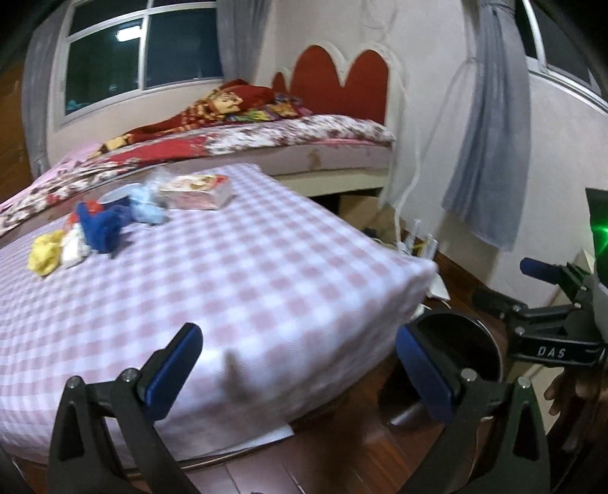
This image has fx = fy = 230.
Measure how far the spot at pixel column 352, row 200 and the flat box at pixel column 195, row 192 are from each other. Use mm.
835

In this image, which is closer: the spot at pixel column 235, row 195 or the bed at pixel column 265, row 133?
spot at pixel column 235, row 195

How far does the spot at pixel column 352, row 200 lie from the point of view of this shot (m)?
1.019

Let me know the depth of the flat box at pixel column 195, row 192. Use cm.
30.4

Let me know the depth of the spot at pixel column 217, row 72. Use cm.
147.1

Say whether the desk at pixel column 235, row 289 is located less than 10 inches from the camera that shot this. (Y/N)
Y.

